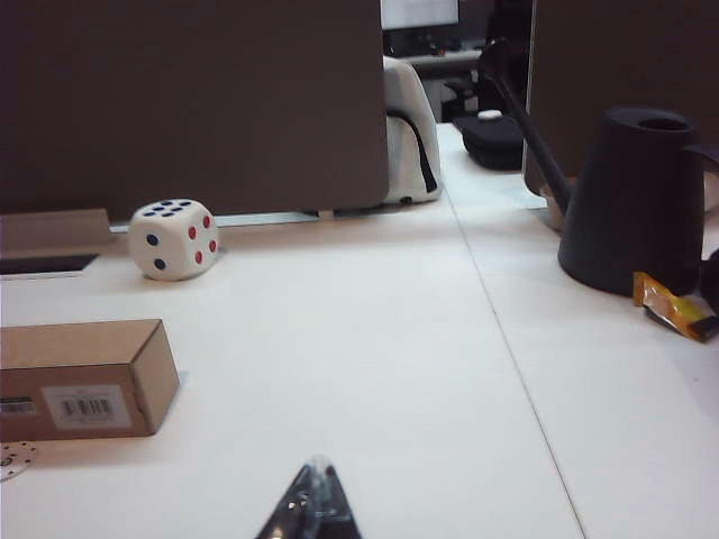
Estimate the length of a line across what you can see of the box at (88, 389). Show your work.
Actual size ≈ 9.0 cm
Endpoints: (86, 323), (90, 436)
Size in pixels = sqrt((90 - 86)^2 + (436 - 323)^2) = 113 px
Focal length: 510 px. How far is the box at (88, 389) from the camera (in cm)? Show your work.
Distance = focal length * actual size / size in pixels = 510 * 9.0 / 113 = 40.6 cm
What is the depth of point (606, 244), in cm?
54.0
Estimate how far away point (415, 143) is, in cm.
80.5
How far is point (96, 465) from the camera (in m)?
0.374
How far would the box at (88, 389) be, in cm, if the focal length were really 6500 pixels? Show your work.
Distance = focal length * actual size / size in pixels = 6500 * 9.0 / 113 = 517.7 cm
